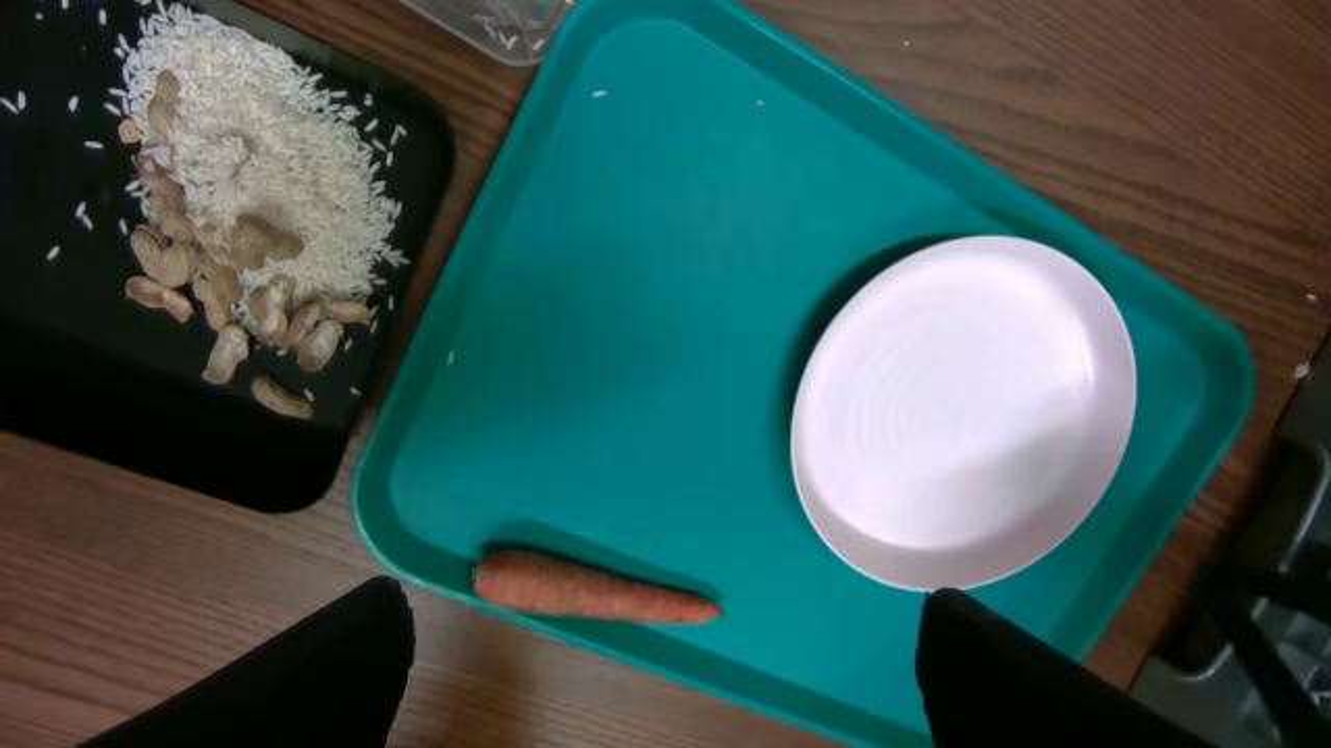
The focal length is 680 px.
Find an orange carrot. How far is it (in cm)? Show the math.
Location: (533, 582)
Edges: (476, 569), (692, 623)
Apparent span = √((692 - 476)² + (623 - 569)²) = 223 px
True span ≈ 11.5 cm
Distance = focal length · true span / apparent span = 680 · 11.5 / 223 = 35.1 cm
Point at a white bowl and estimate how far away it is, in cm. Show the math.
Location: (968, 397)
Edges: (795, 413), (1134, 413)
Apparent span = 1134 - 795 = 339 px
True span ≈ 18.1 cm
Distance = focal length · true span / apparent span = 680 · 18.1 / 339 = 36.3 cm
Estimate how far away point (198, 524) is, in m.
0.32
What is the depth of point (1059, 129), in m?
0.33
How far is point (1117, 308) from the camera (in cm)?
36.0
